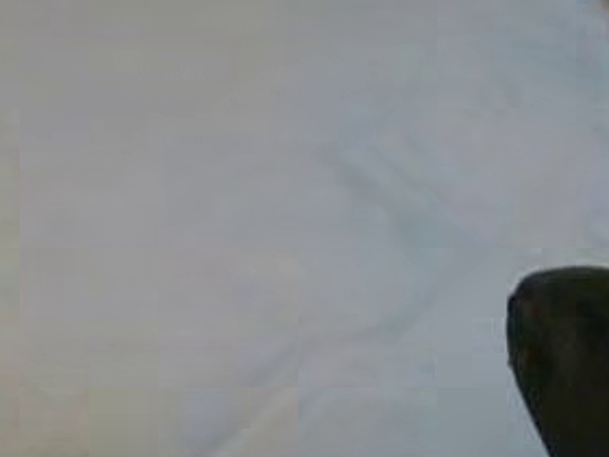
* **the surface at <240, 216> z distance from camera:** 41.4 cm
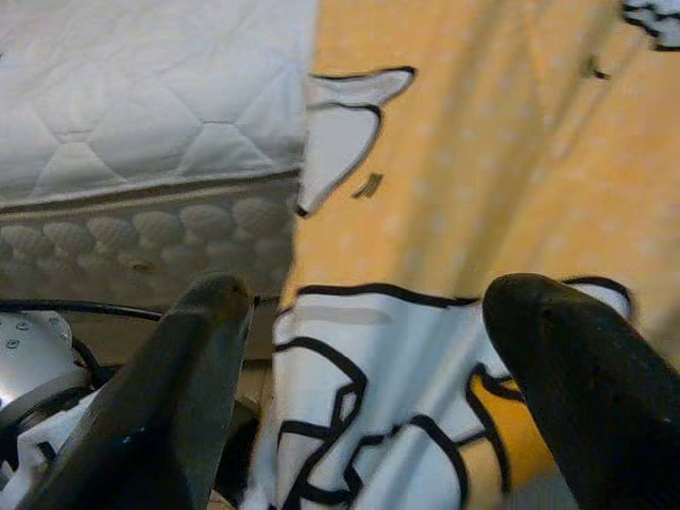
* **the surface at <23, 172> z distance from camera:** 52.5 cm
